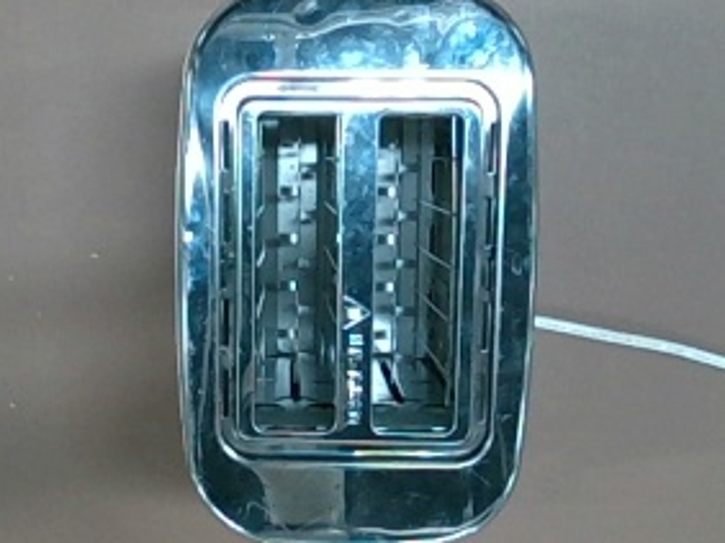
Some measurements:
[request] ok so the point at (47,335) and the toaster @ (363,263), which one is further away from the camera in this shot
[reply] The point at (47,335).
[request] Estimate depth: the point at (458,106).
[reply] 42 centimetres.
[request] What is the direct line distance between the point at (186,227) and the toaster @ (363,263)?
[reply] 8 centimetres.
